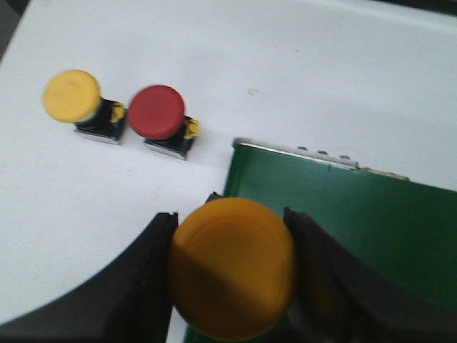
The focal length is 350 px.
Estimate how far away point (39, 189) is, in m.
0.297
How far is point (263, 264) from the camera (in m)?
0.098
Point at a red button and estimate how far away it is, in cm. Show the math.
Pixel: (156, 108)
Opposite edges: (128, 112), (184, 112)
Size in pixels = 184 - 128 = 56 px
Physical size ≈ 3.7 cm
Distance from the camera = focal length × physical size / size in pixels = 350 × 3.7 / 56 = 23.1 cm
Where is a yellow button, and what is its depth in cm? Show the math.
Pixel: (72, 93)
Opposite edges: (43, 96), (100, 96)
Size in pixels = 100 - 43 = 57 px
Physical size ≈ 3.7 cm
Distance from the camera = focal length × physical size / size in pixels = 350 × 3.7 / 57 = 22.7 cm
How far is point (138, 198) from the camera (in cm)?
29.4
